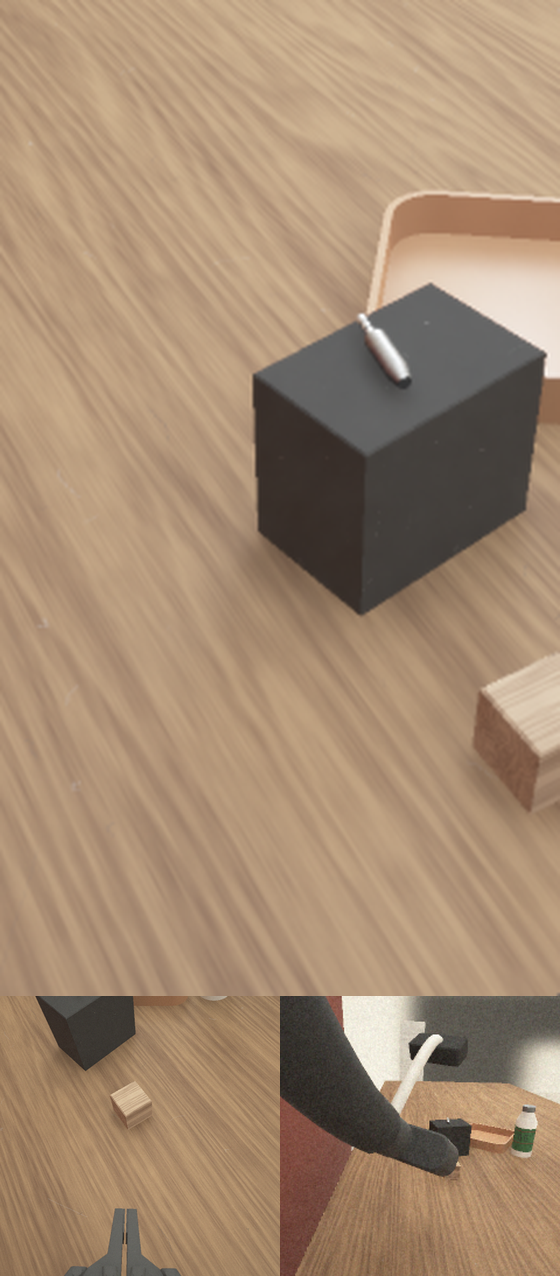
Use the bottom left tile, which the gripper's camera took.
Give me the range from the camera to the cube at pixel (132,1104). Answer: 248 mm
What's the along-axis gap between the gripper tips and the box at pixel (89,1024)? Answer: 190 mm
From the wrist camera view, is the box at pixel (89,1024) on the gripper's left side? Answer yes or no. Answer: yes
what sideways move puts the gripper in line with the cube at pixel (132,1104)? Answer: right by 4 mm
